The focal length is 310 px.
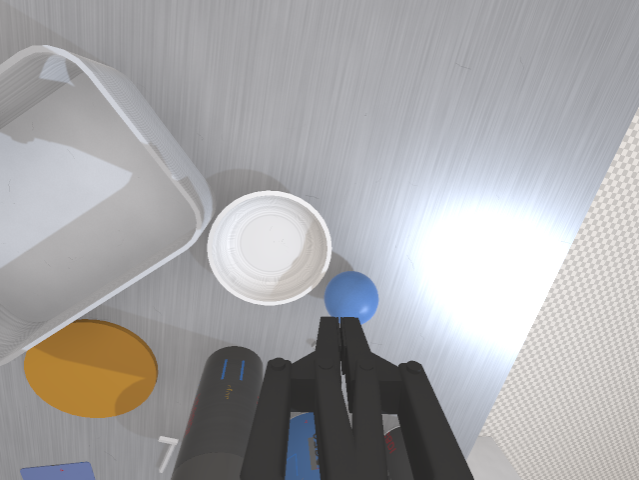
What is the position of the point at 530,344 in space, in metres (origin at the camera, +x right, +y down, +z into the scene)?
(1.064, 0.526, 1.562)

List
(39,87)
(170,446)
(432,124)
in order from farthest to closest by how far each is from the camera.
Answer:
(170,446) → (432,124) → (39,87)

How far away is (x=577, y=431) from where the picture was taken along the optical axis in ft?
6.08

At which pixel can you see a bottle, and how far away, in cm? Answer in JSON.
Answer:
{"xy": [221, 416], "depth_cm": 18.8}

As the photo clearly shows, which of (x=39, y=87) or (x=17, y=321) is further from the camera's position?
(x=17, y=321)

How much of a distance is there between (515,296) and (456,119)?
163 millimetres

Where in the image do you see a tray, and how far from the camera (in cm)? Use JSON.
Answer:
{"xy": [83, 192], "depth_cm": 19.3}

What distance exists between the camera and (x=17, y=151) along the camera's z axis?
180mm

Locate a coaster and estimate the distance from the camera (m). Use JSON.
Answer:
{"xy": [92, 369], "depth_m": 0.234}

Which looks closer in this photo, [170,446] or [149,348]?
[149,348]

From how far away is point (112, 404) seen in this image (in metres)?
0.25

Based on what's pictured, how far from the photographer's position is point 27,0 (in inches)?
6.34

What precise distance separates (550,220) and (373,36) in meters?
0.20

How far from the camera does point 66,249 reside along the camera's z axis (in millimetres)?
203

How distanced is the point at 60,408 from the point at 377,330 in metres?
0.26

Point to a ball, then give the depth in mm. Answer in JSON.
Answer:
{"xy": [351, 296], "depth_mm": 206}

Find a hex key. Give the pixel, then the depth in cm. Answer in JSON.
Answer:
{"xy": [170, 450], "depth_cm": 27.0}

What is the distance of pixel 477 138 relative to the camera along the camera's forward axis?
218 millimetres

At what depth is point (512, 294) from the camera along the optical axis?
0.881 feet

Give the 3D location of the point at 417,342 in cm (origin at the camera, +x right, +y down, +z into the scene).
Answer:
(8.6, 9.0, 27.2)

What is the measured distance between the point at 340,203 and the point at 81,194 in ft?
0.54

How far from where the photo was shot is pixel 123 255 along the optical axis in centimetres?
20.9

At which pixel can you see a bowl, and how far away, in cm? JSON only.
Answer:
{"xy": [269, 248], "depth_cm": 22.0}
